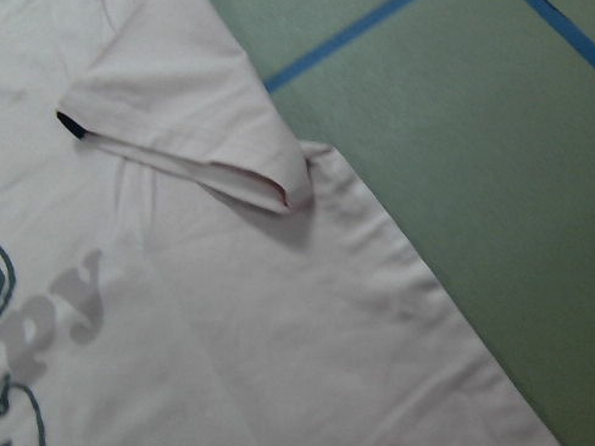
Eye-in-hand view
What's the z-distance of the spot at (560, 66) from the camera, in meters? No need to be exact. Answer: 0.30 m.
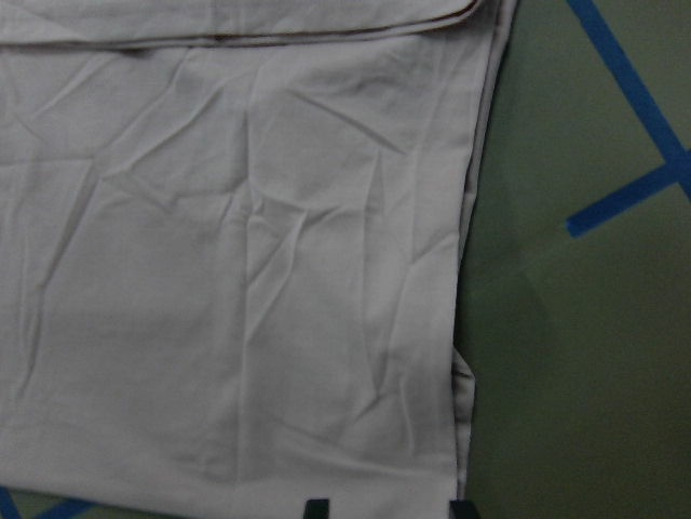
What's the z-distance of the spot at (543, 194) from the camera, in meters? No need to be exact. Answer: 0.25 m.
